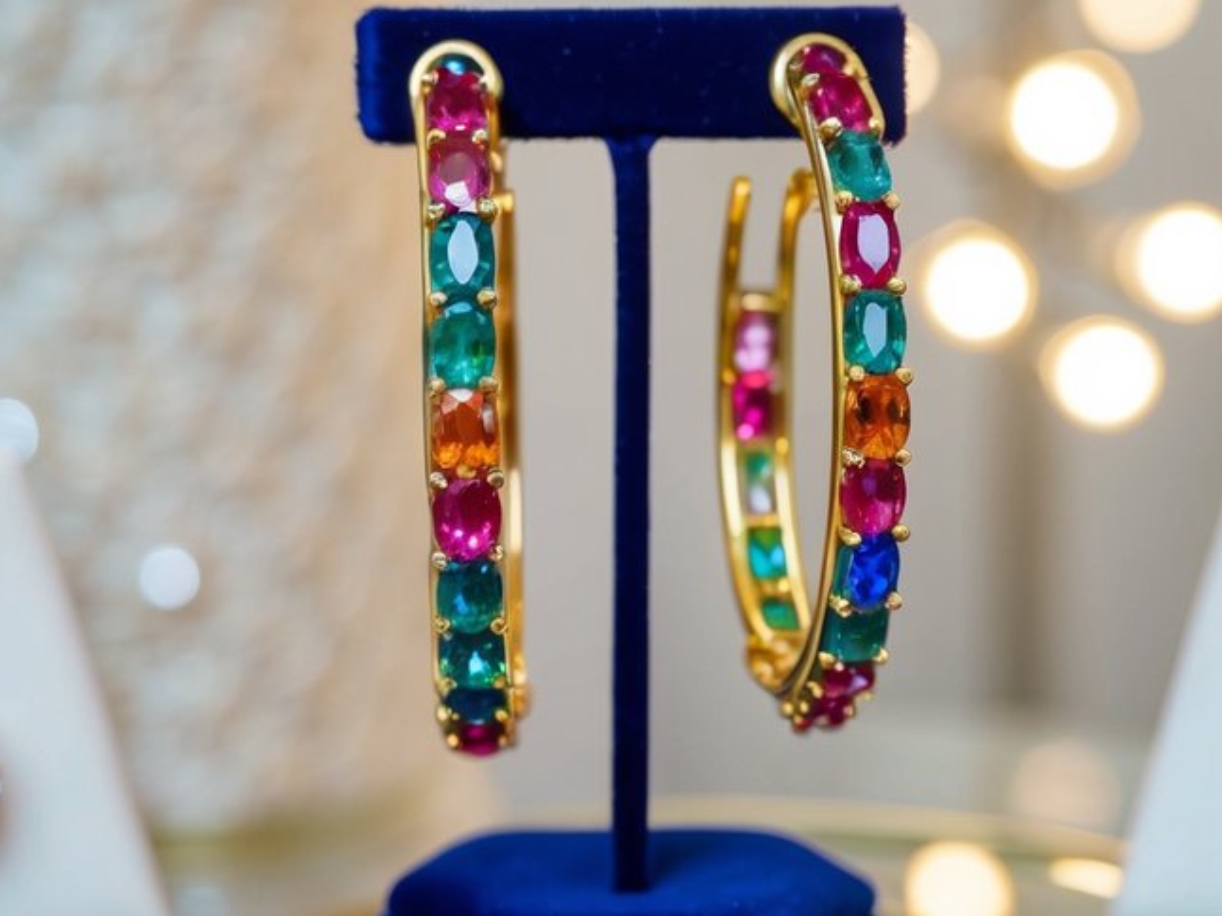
width (the gold hoop earring located at 467,399)	8 mm
est. length of the gold hoop earring located at 467,399	64 mm
